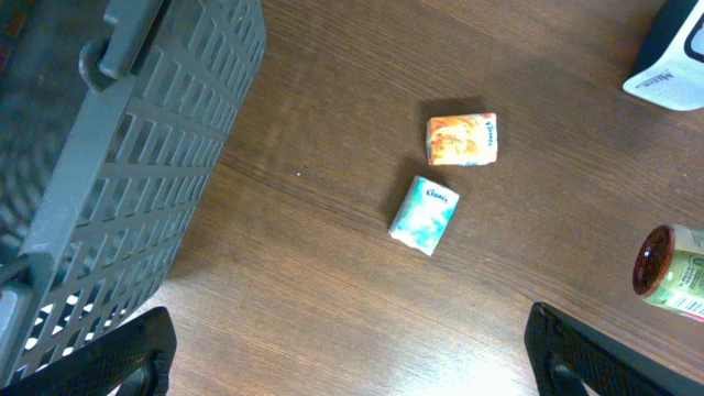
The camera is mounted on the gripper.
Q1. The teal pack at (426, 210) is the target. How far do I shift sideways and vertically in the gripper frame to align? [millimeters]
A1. right: 80 millimeters / down: 112 millimeters

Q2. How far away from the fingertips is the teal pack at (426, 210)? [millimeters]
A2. 308 millimeters

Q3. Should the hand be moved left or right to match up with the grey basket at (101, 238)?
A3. left

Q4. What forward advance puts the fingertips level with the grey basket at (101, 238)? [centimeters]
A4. 11.0 centimeters

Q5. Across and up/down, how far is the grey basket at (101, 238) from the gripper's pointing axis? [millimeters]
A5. left: 151 millimeters / down: 42 millimeters

